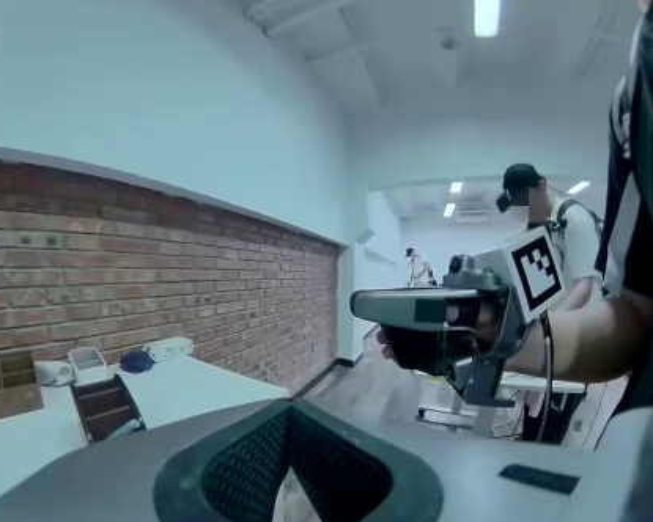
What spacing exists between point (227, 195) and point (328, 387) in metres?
1.851

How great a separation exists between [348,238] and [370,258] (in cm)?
134.5

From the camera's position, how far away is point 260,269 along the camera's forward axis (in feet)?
4.618

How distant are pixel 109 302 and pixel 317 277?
1.692 m

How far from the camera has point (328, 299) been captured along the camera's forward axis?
238.5cm

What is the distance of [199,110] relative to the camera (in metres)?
0.845

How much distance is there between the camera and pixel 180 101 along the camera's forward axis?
754 mm

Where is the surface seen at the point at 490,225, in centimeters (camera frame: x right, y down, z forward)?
(375.4, -86.0, 510.3)

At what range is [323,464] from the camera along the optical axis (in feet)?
0.256

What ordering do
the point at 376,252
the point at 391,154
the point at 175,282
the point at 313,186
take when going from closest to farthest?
the point at 175,282 → the point at 313,186 → the point at 391,154 → the point at 376,252

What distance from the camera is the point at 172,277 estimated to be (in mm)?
853

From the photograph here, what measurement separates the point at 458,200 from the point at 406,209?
1.214 m

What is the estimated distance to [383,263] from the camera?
474.0cm

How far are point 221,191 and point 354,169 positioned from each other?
6.575 feet

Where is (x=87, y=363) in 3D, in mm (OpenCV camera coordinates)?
(-687, 290, 438)

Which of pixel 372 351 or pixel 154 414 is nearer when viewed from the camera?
pixel 154 414

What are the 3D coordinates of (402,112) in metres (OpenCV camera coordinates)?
(0.888, -1.678, 2.511)

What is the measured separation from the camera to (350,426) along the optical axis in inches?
3.28

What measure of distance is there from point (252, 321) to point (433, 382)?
1918 mm

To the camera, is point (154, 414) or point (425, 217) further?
point (425, 217)

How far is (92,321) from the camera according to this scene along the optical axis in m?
0.537

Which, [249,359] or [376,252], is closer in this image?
[249,359]

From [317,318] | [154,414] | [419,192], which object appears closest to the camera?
[154,414]
